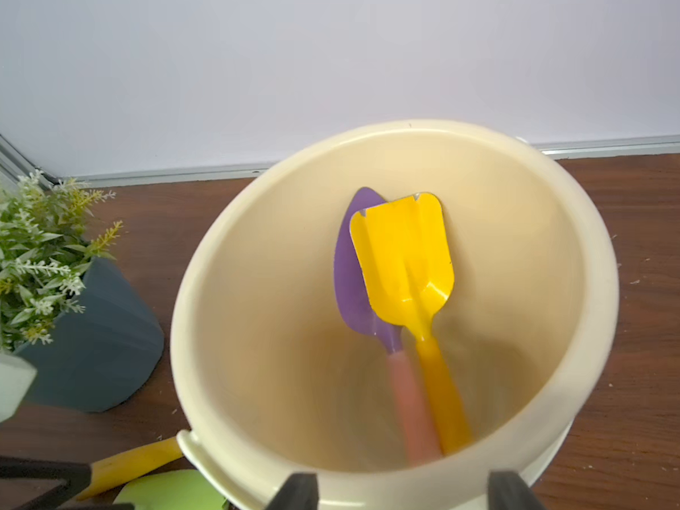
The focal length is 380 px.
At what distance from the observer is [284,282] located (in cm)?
28.0

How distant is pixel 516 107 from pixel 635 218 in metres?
0.183

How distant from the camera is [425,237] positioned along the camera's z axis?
27.1cm

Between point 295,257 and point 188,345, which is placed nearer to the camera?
point 188,345

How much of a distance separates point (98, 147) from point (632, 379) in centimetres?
76.2

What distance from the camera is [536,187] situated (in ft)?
0.655

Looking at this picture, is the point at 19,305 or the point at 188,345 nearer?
the point at 188,345

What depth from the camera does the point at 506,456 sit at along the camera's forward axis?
0.410 ft

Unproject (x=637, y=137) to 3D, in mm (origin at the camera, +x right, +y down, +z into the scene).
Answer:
(375, -138, 447)

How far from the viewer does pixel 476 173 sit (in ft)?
0.770

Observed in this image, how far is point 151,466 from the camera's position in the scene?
1.145 ft

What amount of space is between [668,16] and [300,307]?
45.1cm

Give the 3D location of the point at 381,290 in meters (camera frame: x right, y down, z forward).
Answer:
(0.032, 0.024, 0.272)

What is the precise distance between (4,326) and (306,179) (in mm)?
254

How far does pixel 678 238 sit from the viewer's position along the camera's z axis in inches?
14.01

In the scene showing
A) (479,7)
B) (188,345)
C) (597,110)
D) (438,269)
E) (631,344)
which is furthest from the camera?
(597,110)

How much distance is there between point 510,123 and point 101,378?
523 mm

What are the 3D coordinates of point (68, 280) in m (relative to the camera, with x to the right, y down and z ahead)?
(-0.207, 0.019, 0.321)

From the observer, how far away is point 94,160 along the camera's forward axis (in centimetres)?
67.7

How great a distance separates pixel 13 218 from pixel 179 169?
34.4 cm

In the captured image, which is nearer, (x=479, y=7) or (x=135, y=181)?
(x=479, y=7)

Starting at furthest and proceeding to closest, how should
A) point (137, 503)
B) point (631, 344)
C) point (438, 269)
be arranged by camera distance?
1. point (137, 503)
2. point (631, 344)
3. point (438, 269)

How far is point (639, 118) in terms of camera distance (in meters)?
0.433
